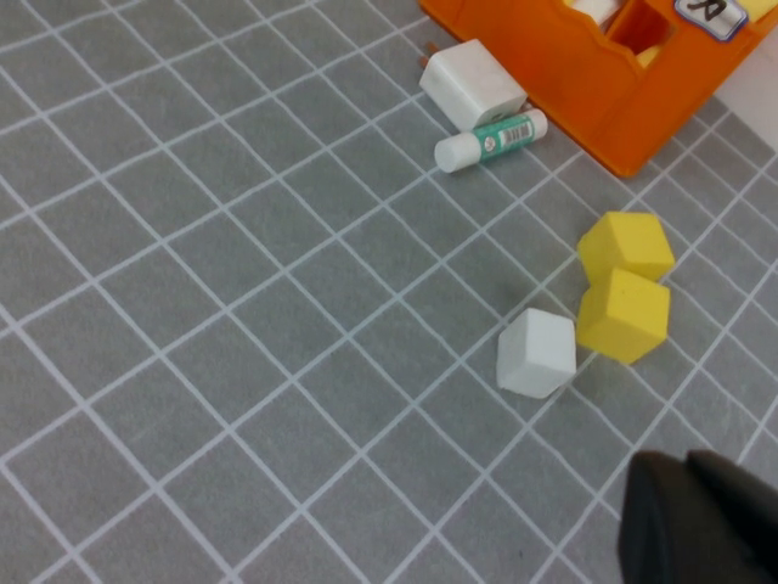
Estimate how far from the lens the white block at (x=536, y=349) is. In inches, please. 14.1 in
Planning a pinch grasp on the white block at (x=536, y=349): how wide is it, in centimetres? 3.9 cm
